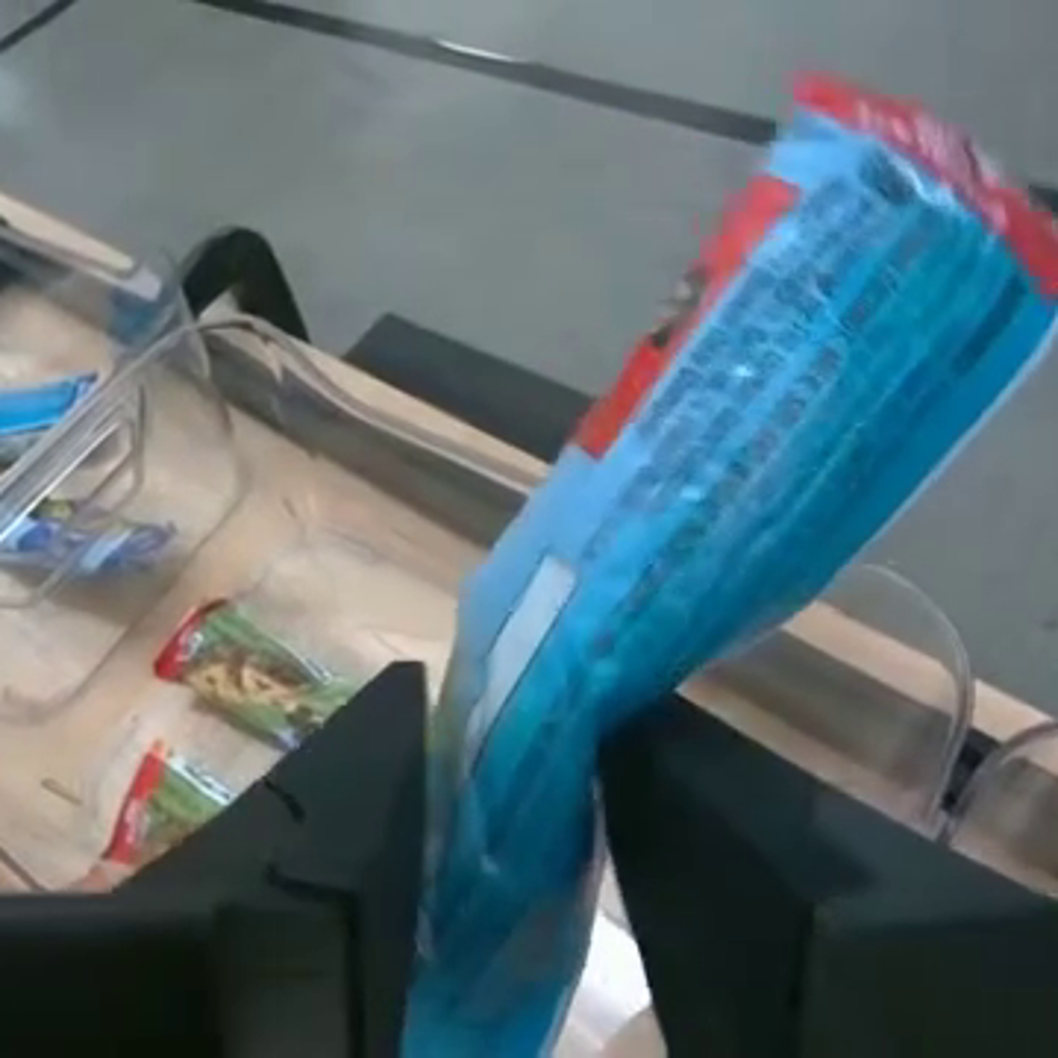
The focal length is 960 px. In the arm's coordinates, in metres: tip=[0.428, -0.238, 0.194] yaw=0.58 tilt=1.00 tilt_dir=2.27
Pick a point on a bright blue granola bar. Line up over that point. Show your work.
Bright blue granola bar: pixel (742, 504)
Where the gripper would land: (512, 696)
Gap right in the picture ≈ 0.023 m
Gap up in the picture ≈ 0.002 m
Picture right, in the arm's axes = (cos(yaw), sin(yaw)) = (cos(0.58), sin(0.58)) = (0.836, 0.548)
Picture up, in the arm's axes = (-sin(yaw), cos(yaw)) = (-0.548, 0.836)
Move = gap right · picture right + gap up · picture up = 0.023 · (0.836, 0.548) + 0.002 · (-0.548, 0.836) = (0.018, 0.014) m
New position = tip + move = (0.428, -0.238) + (0.018, 0.014) = (0.446, -0.224) m
Length of the move = √(0.018² + 0.014²) = 0.023 m
Lined up before the move (within 0.02 m)? 0.023 ≥ 0.02, so no
